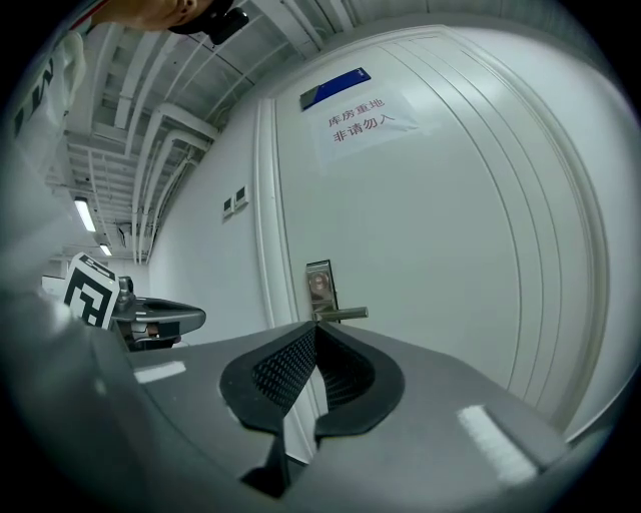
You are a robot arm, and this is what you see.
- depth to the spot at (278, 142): 48.4 cm
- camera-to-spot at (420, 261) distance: 27.5 cm
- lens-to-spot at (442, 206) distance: 25.5 cm
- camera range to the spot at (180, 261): 101.5 cm
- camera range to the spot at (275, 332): 8.8 cm
